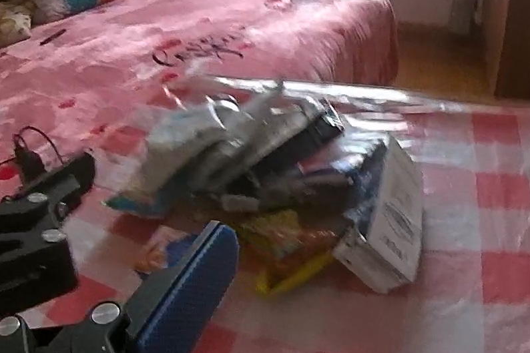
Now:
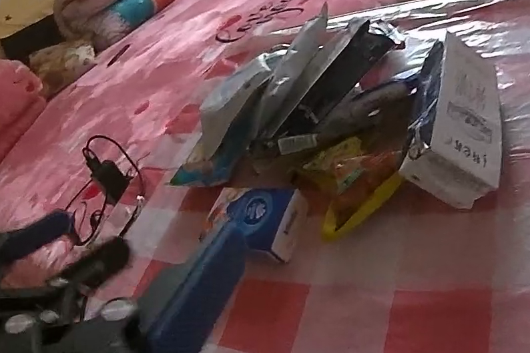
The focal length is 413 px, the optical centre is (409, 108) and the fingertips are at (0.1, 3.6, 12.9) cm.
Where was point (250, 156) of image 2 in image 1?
[193, 203]
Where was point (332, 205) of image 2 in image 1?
[266, 268]
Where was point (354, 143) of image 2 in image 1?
[292, 216]
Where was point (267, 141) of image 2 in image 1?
[211, 194]
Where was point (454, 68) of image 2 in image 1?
[391, 173]
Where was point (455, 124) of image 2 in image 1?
[387, 223]
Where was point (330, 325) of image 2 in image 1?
out of view
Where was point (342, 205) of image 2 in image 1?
[276, 270]
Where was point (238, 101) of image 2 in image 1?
[190, 149]
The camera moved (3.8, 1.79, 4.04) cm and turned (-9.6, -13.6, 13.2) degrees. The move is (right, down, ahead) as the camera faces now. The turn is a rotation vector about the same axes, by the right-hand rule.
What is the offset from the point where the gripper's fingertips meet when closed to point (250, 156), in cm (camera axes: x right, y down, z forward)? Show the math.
Same point in image 1: (193, 203)
Lens distortion: too large to triangulate
Depth by eye ≈ 30.5 cm
Right of the camera ≈ -12.5 cm
Down from the camera ≈ 3.7 cm
Offset = (right, down, depth) − fingertips = (-12.5, 3.7, 30.5) − (0.1, 3.6, 12.9) = (-12.6, 0.1, 17.6) cm
Is that point where the fingertips would close? no
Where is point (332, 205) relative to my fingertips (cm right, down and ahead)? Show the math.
Same point in image 1: (266, 268)
Lens distortion: too large to triangulate
Depth by eye ≈ 26.5 cm
Right of the camera ≈ -5.1 cm
Down from the camera ≈ 6.4 cm
Offset = (right, down, depth) − fingertips = (-5.1, 6.4, 26.5) − (0.1, 3.6, 12.9) = (-5.2, 2.8, 13.6) cm
Is that point where the fingertips would close? no
